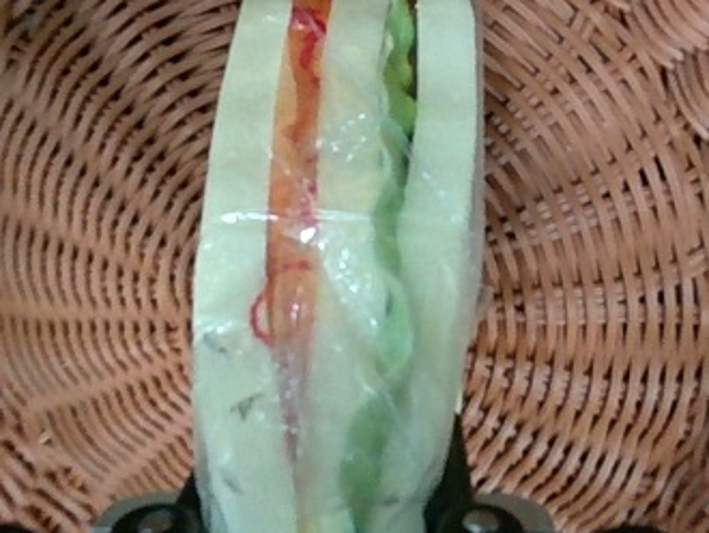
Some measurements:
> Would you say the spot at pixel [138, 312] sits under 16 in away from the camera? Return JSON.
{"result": true}
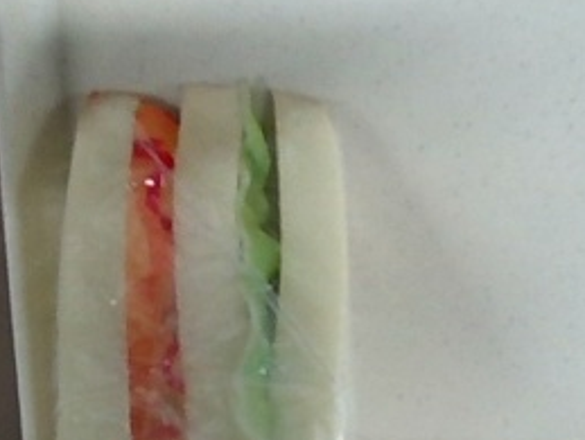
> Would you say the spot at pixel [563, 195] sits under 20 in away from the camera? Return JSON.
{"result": true}
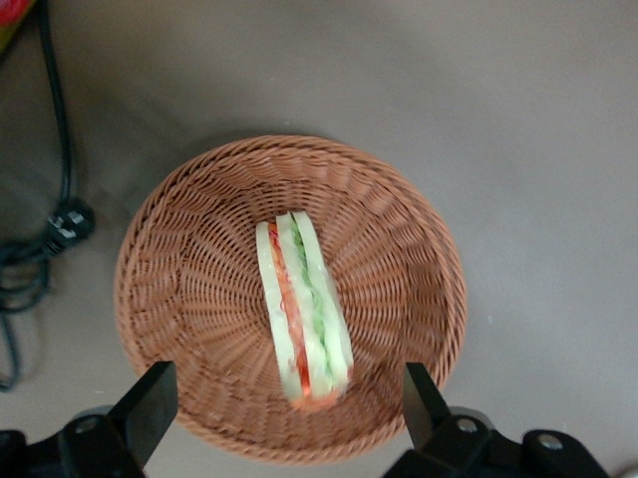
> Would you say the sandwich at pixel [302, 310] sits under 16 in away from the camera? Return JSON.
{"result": true}
